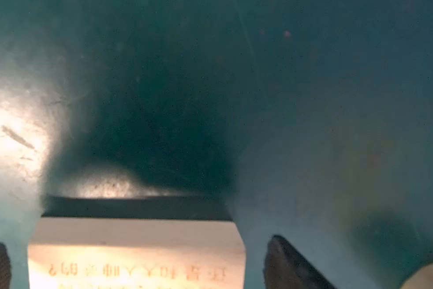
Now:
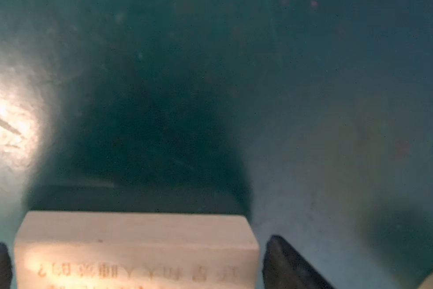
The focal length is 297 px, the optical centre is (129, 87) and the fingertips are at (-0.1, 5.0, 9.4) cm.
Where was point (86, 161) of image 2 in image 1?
[91, 172]
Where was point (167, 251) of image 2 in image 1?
[164, 252]
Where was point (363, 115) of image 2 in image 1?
[338, 130]
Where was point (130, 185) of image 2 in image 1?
[131, 194]
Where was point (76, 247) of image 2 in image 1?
[82, 249]
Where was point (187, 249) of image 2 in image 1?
[181, 251]
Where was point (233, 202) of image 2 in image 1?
[223, 209]
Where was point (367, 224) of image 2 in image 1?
[348, 230]
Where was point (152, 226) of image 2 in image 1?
[150, 230]
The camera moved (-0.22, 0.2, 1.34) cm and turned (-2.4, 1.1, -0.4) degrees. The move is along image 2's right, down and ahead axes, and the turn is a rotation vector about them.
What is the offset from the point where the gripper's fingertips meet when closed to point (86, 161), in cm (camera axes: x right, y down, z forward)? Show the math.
Match in image 1: (91, 172)
Lens distortion: small
Without the rotation = (91, 172) rotated by (2.4, -1.1, 0.4) degrees = (85, 159)
Parallax in y = 159 - 161 = -2 px, too small to triangulate
Estimated depth ≈ 9.9 cm
Right of the camera ≈ -1.4 cm
Down from the camera ≈ 2.3 cm
Offset = (right, down, depth) - fingertips = (-1.4, 2.3, 9.9) - (-0.1, 5.0, 9.4) = (-1.3, -2.7, 0.5) cm
Between the fingers? no
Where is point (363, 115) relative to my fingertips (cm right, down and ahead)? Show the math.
Match in image 1: (338, 130)
Lens distortion: small
Without the rotation = (338, 130) rotated by (2.4, -1.1, 0.4) degrees = (328, 118)
Parallax in x = 328 - 363 = -35 px
Pixels from centre = 328 - 129 = 199 px
Depth = (focal length × move right - pixels from centre × move ahead) / parallax = (297 × (-0.22) - 199 × 1.34) / (-35) = (-65.34 - 266.66) / (-35) = -332 / (-35) = 9.5 cm
Right of the camera = (x - centre x) × depth / focal length = (363 - 129) × 9.5 / 297 = 7.5 cm
Down from the camera = (y - centre y) × depth / focal length = (115 - 87) × 9.5 / 297 = 0.9 cm
Offset = (right, down, depth) - fingertips = (7.5, 0.9, 9.5) - (-0.1, 5.0, 9.4) = (7.6, -4.1, 0.1) cm
Between the fingers? no
